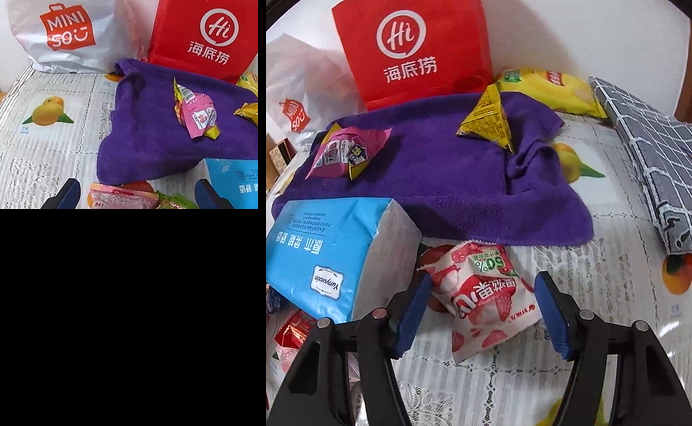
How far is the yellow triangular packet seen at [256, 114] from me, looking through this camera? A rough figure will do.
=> 11 inches
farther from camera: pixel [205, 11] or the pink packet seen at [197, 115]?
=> Pixel [205, 11]
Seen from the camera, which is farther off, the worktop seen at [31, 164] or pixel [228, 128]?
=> Pixel [228, 128]
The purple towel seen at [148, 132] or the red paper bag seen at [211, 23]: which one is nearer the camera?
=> The purple towel
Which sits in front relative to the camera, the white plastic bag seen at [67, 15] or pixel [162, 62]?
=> The white plastic bag seen at [67, 15]
